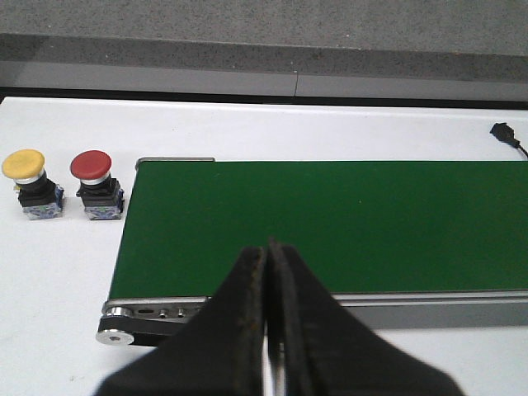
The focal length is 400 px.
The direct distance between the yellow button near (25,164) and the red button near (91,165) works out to 2.4 inches.
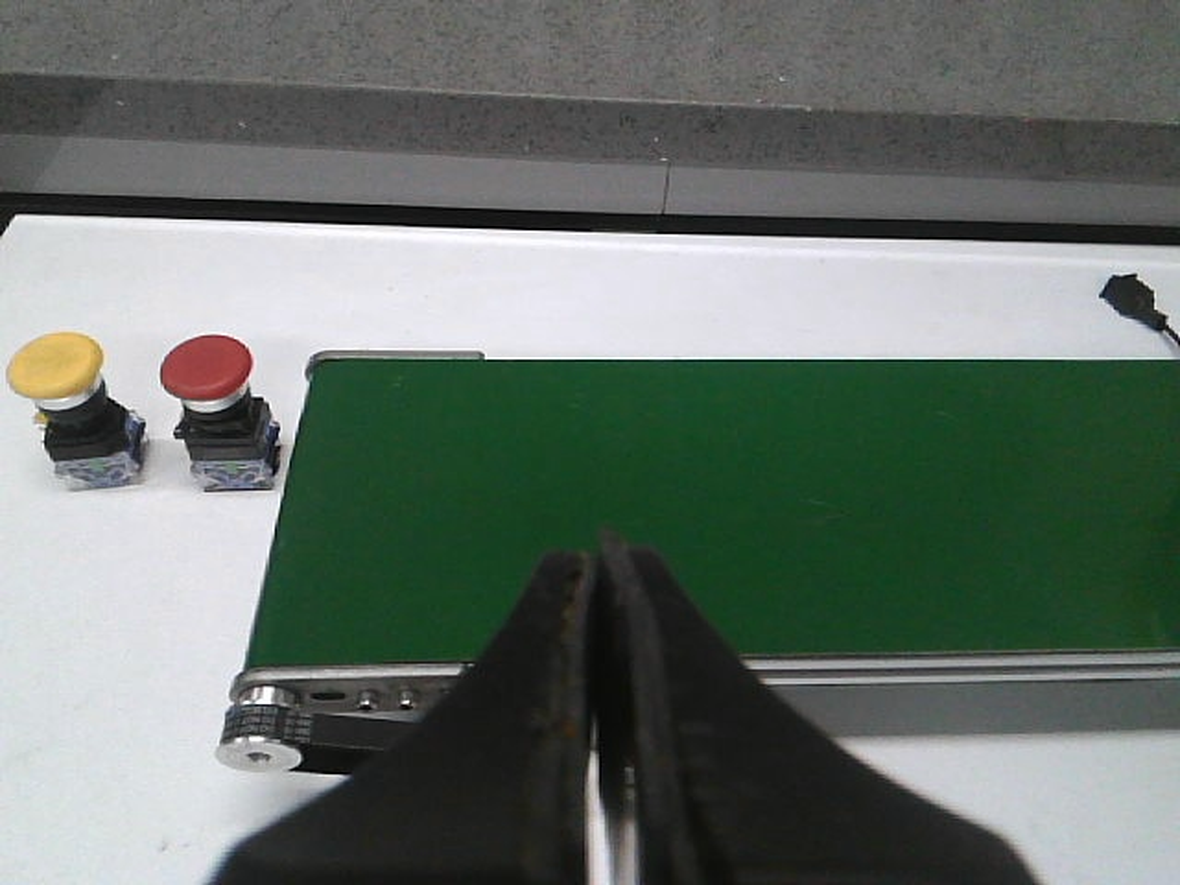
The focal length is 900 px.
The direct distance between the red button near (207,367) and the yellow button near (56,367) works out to 2.5 inches.
